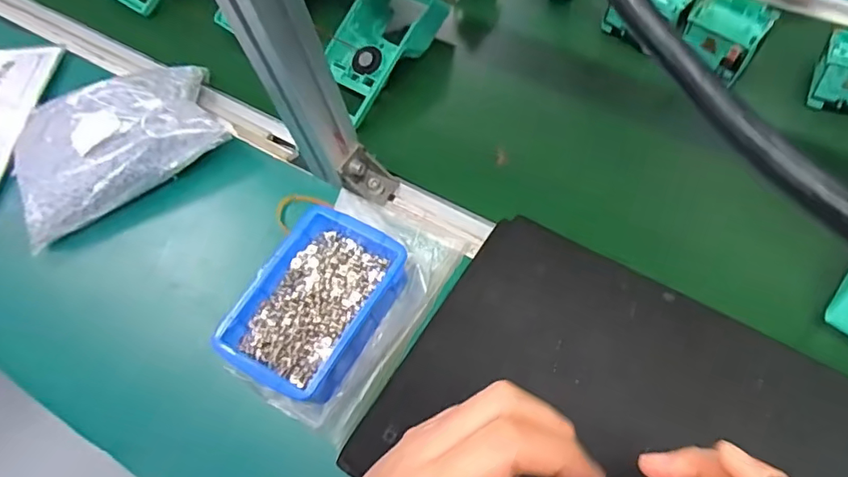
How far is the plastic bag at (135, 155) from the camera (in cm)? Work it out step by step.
Edges: (13, 175), (205, 72)
True span: about 22.2 cm
Span in the image = sqrt((205 - 13)^2 + (175 - 72)^2) = 218 px
Focal length: about 540 px
Distance from the camera = focal length * true span / span in the image = 540 * 22.2 / 218 = 55.0 cm
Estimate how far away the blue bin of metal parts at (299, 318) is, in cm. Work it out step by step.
Edges: (366, 224), (260, 387)
True span: about 16.4 cm
Span in the image = sqrt((366 - 260)^2 + (387 - 224)^2) = 194 px
Distance from the camera = focal length * true span / span in the image = 540 * 16.4 / 194 = 45.6 cm
